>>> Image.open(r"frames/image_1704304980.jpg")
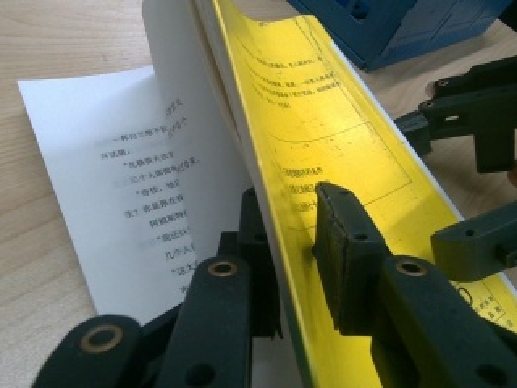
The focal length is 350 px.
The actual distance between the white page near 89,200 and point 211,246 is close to 52 millimeters.
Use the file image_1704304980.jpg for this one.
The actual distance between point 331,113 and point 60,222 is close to 123 millimeters.
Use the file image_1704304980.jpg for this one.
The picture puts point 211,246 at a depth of 125 millimeters.
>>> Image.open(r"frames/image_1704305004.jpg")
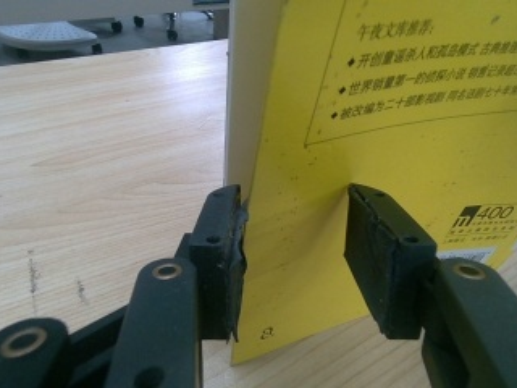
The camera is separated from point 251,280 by 112 millimeters.
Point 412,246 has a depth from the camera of 69 millimeters.
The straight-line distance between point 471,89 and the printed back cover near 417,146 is 18 millimeters.
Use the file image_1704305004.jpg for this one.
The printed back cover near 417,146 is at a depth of 95 millimeters.
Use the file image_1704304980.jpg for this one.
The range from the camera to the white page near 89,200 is 135 millimeters.
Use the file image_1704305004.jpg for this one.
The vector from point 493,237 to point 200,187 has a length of 173 millimeters.
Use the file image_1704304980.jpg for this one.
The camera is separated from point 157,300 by 124 millimeters.
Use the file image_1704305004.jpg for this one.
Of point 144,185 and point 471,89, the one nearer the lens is point 471,89.
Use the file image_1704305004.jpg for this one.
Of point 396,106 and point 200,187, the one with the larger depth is point 200,187.
